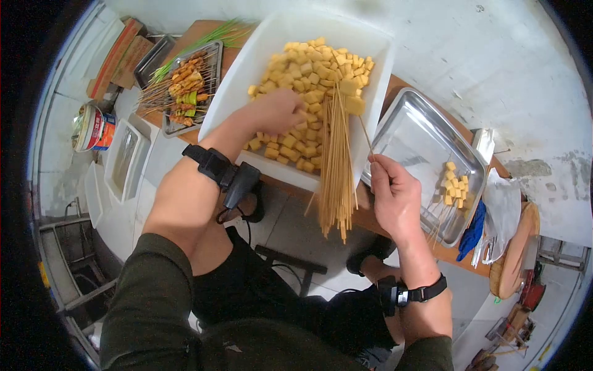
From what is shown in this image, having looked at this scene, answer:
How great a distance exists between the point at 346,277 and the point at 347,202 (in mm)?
594

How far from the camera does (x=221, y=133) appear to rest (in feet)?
0.768

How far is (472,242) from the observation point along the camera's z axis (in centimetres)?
47.2

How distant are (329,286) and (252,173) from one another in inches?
27.27

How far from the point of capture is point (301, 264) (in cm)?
73.9

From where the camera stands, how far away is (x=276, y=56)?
0.395 metres

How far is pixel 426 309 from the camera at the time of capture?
0.709 ft

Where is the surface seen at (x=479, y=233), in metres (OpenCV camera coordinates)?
(0.568, 0.165, 0.465)

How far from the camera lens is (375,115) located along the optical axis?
1.110 feet

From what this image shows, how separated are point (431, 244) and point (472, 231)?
23.5 centimetres

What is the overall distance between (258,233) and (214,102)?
0.568 meters

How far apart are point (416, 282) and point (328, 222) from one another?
17.4 centimetres

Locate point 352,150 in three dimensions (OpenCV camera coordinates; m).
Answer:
(0.064, -0.067, 0.342)

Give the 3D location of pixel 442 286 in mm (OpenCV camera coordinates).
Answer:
(198, 158, 223)

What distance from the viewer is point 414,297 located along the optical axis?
0.757 feet

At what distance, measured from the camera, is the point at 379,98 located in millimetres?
337

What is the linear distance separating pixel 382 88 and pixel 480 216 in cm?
53.5

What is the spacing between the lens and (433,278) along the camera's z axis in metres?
0.226
